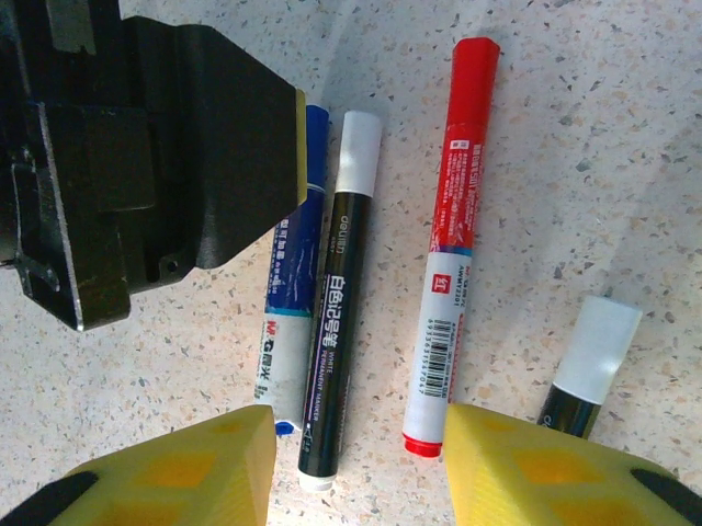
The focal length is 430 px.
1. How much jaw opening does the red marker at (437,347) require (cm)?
1.4
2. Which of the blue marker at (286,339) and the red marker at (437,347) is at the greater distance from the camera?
blue marker
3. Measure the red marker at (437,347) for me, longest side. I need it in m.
0.143
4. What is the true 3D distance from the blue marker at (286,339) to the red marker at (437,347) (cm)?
5.9
